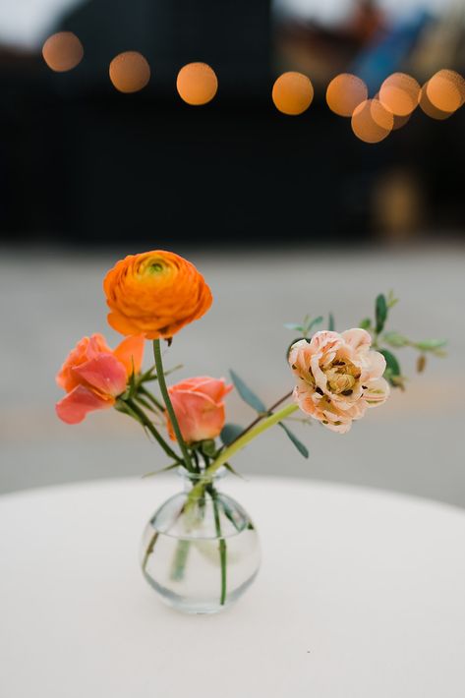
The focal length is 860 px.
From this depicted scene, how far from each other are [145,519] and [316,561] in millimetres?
166

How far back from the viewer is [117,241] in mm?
5199

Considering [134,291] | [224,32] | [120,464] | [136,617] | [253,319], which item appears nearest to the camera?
[134,291]

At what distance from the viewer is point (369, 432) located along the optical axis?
2258 mm

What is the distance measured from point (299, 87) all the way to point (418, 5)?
120 cm

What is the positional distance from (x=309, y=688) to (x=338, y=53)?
18.1 ft

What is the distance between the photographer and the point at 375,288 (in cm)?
425

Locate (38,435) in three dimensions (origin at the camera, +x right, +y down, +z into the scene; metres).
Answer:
(-0.49, 0.22, 2.19)

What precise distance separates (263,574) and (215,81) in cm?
460

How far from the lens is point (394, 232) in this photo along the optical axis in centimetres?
620

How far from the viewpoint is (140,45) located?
4844 mm

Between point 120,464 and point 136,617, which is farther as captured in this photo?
point 120,464

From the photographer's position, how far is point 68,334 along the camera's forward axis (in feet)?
10.4

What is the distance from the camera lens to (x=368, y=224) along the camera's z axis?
6109 millimetres

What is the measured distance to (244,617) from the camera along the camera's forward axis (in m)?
0.61

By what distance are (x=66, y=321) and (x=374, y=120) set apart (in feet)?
10.8

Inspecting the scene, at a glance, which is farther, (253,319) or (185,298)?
(253,319)

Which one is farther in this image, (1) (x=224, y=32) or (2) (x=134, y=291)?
(1) (x=224, y=32)

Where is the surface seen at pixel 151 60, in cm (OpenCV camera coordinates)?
(-45, -162, 484)

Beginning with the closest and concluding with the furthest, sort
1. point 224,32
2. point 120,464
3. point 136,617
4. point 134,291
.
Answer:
1. point 134,291
2. point 136,617
3. point 120,464
4. point 224,32

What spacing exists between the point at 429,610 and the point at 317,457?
4.70 feet

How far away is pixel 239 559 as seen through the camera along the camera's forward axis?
59 centimetres

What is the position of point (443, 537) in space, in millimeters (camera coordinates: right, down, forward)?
(185, 164, 751)
